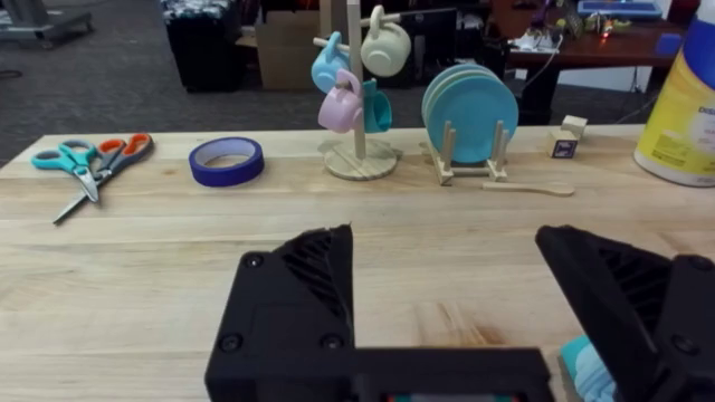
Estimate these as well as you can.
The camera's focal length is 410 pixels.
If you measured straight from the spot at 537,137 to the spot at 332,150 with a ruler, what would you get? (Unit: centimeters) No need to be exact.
Straight line: 32 centimeters.
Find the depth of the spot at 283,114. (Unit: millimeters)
Somewhere near 2898 millimeters.
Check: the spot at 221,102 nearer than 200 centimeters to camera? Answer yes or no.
No
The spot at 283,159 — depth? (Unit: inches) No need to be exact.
Its depth is about 23 inches.
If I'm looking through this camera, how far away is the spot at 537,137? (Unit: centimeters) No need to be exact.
I'd say 63 centimeters.
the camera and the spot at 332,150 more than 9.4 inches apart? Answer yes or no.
Yes
